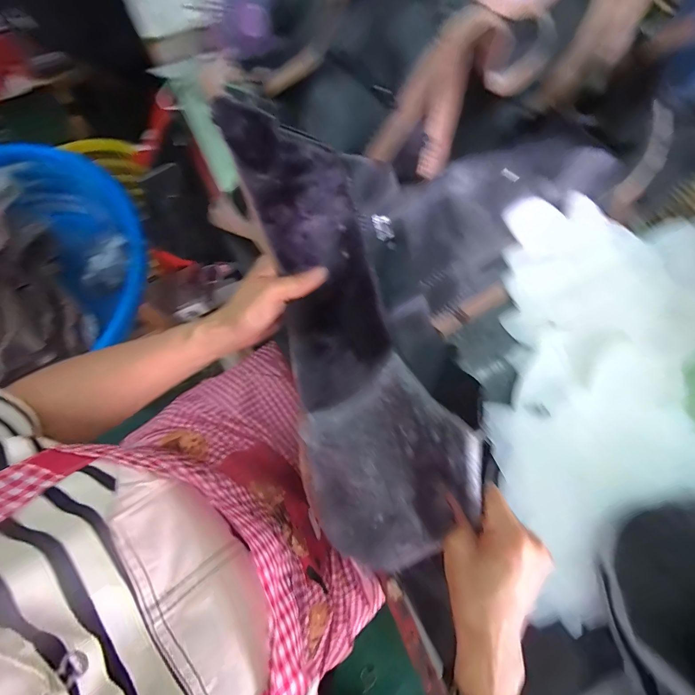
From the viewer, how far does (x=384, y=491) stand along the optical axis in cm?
31.7

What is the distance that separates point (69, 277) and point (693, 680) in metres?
1.007

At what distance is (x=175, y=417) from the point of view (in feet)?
1.539

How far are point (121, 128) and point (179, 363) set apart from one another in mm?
1120

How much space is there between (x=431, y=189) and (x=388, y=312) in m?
0.154

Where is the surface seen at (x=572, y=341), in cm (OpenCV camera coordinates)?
(25.9, -0.6, 40.6)

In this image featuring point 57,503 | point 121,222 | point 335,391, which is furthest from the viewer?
point 121,222

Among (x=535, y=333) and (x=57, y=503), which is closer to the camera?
(x=57, y=503)

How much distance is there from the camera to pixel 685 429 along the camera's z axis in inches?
14.37

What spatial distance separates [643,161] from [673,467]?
35.0cm

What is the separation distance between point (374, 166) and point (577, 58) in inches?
12.60

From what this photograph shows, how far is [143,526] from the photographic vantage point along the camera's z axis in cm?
20.4

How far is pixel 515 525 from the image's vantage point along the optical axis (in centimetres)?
25.3

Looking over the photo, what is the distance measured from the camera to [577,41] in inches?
15.49

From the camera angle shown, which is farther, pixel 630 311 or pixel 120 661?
pixel 630 311

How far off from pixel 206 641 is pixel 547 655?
1.181 feet

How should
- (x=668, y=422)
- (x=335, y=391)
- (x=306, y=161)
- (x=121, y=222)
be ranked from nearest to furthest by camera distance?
(x=306, y=161), (x=335, y=391), (x=668, y=422), (x=121, y=222)

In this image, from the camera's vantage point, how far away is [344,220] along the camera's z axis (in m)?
0.296

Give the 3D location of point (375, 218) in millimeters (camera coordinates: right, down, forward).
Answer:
(24, -112, 306)

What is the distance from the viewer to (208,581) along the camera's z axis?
0.210m

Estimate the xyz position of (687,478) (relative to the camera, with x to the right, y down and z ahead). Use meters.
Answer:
(0.322, 0.124, 0.335)

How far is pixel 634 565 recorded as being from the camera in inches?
12.38

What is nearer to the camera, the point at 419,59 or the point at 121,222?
the point at 419,59
